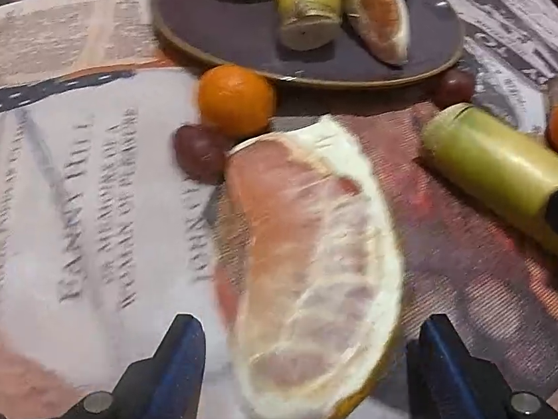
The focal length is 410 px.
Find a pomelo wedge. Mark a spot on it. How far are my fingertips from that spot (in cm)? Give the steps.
Where the fingertips would meet: at (313, 324), depth ≈ 13.1 cm
Pomelo wedge: at (313, 330), depth ≈ 11.4 cm
Ahead = object depth - fingertip depth = 11.4 - 13.1 = -1.7 cm
Right of the fingertips ≈ 0.0 cm
Down from the fingertips ≈ -0.3 cm
Straight-line distance = √(ahead² + right² + down²) = √((-1.7)² + 0.0² + (-0.3)²) = 1.7 cm
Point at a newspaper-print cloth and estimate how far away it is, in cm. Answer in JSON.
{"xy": [7, 237], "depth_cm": 12.3}
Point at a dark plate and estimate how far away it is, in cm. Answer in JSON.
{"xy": [221, 26], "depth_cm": 21.0}
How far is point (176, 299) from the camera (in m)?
0.127
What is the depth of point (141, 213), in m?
0.141
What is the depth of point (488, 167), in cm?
15.3
